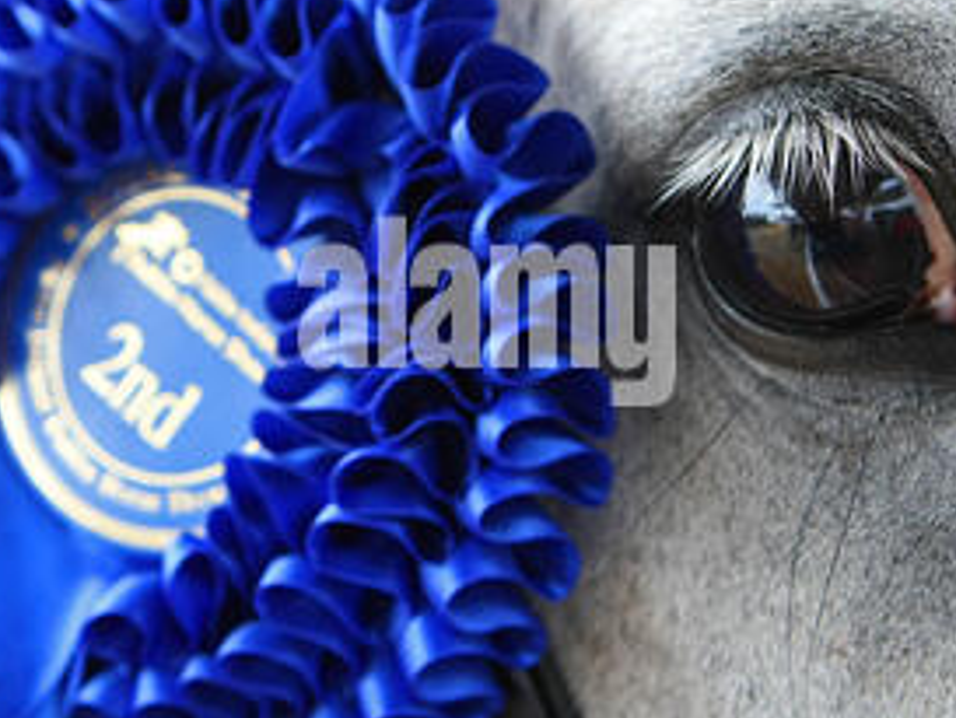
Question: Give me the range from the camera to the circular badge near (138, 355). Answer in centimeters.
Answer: 29.6 centimeters.

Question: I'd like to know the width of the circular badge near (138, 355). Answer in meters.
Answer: 0.050 meters.

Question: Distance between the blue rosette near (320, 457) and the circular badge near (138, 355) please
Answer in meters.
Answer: 0.033 meters.

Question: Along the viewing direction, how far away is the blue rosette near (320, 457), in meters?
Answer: 0.281 meters.

